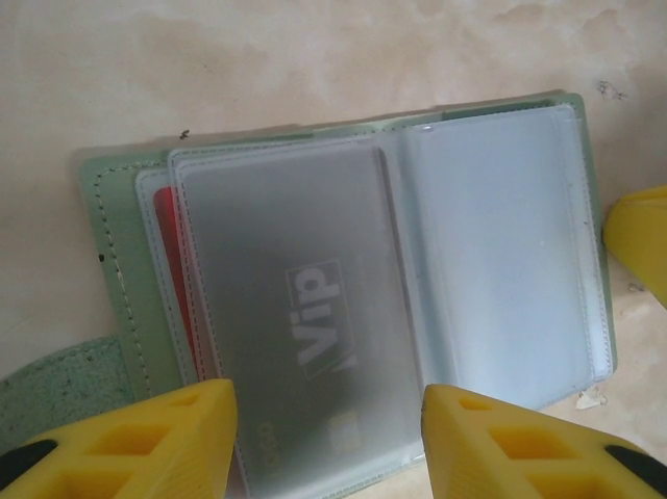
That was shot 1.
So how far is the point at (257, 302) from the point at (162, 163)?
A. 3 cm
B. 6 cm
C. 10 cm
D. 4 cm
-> D. 4 cm
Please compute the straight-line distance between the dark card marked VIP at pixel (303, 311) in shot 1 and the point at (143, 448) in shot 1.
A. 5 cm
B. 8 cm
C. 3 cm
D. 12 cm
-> A. 5 cm
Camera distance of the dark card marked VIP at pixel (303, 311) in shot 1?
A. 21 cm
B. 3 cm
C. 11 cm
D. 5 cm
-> C. 11 cm
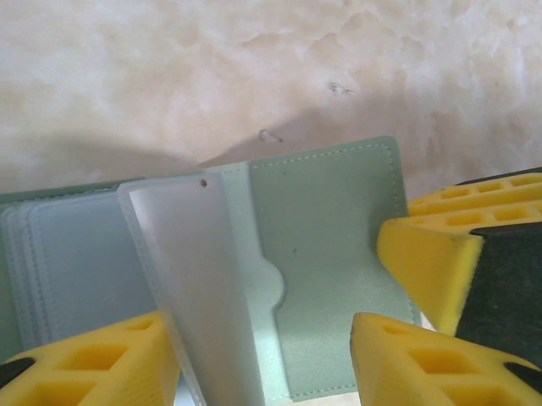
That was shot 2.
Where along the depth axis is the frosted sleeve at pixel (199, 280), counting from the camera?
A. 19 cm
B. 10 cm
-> B. 10 cm
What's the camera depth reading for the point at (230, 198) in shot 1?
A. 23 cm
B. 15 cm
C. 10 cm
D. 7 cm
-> C. 10 cm
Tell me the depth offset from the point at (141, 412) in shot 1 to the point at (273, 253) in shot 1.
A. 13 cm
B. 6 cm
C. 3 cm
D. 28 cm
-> C. 3 cm
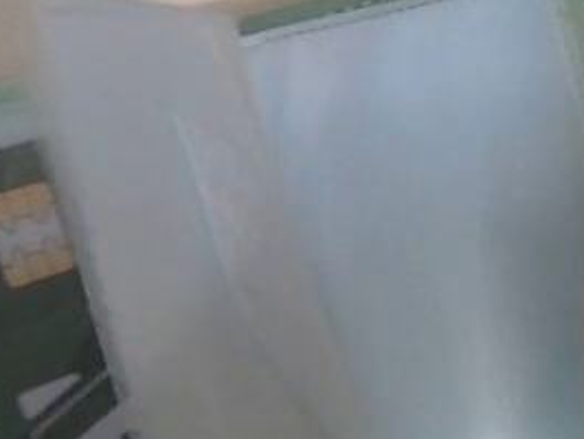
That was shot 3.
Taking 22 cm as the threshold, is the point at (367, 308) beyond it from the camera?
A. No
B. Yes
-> A. No
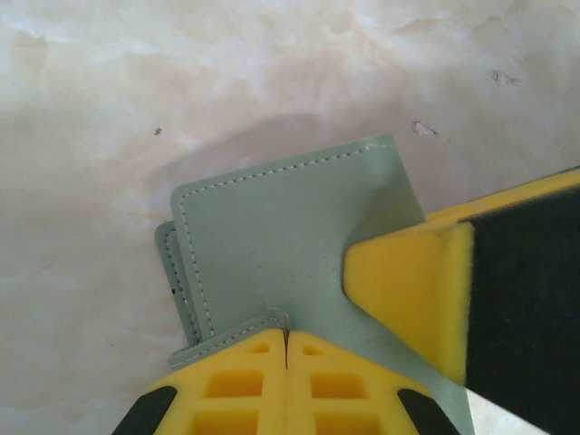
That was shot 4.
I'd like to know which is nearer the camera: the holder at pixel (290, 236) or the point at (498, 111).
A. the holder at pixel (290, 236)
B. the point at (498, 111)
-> A. the holder at pixel (290, 236)
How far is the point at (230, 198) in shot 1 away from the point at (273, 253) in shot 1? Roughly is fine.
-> 2 cm
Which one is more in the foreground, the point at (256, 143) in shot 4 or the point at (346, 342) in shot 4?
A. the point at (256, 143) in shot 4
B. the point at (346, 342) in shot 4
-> B. the point at (346, 342) in shot 4
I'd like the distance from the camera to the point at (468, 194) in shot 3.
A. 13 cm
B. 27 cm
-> A. 13 cm
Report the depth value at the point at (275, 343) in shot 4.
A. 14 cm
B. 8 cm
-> B. 8 cm
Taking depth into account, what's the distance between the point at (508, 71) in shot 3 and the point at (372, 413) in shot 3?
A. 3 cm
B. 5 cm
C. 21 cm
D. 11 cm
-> B. 5 cm
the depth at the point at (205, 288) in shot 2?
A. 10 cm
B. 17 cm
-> A. 10 cm
